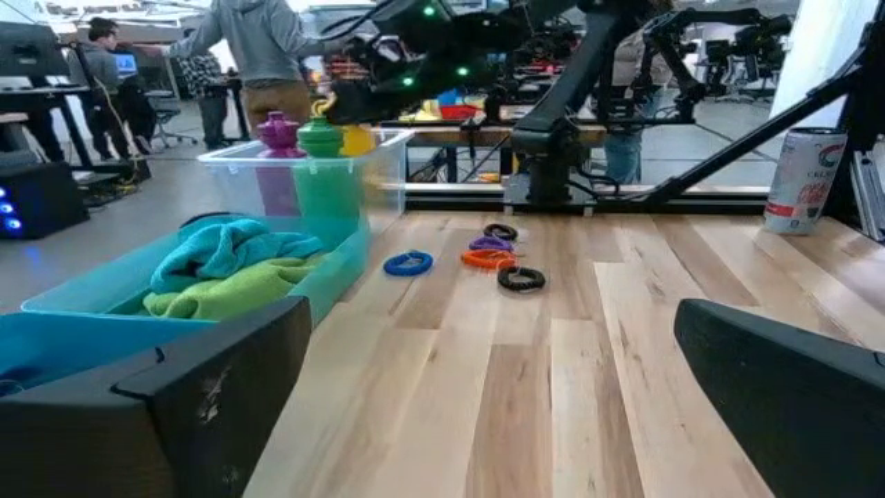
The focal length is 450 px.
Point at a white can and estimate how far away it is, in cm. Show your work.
Location: (812, 150)
Opposite edges: (788, 233), (819, 129)
Size in pixels = √((819 - 788)² + (233 - 129)²) = 109 px
Actual size ≈ 14.6 cm
Distance from the camera = focal length · actual size / size in pixels = 450 · 14.6 / 109 = 60.3 cm
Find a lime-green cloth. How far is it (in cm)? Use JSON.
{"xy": [213, 299], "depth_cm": 39.6}
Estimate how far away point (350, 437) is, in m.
0.322
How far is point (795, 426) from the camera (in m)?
0.072
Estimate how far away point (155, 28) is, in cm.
368.5
